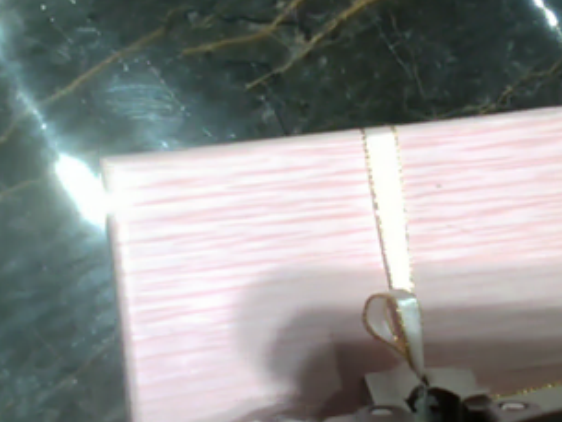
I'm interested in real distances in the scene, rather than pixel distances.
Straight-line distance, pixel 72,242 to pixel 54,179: 2.5 cm.
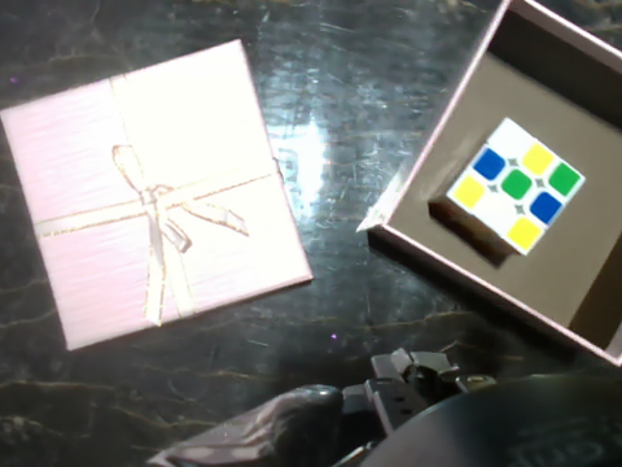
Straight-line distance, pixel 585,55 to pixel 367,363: 22.3 cm.
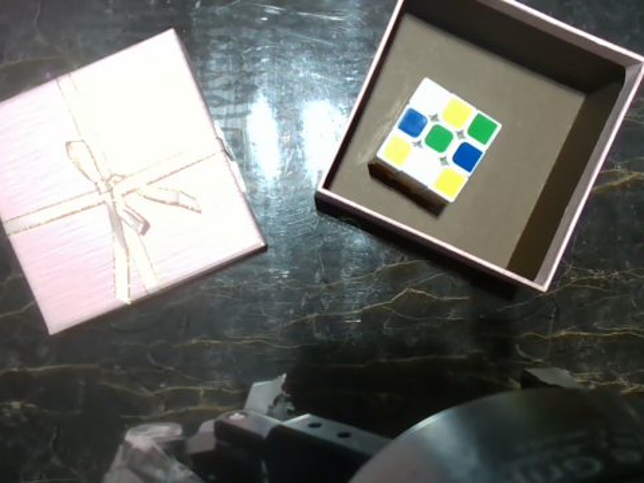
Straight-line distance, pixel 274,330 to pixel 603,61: 26.8 cm.
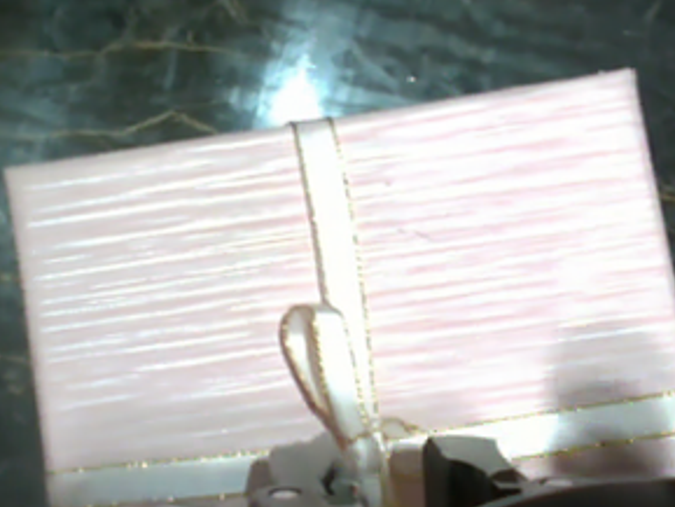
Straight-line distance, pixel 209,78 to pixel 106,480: 10.9 cm.
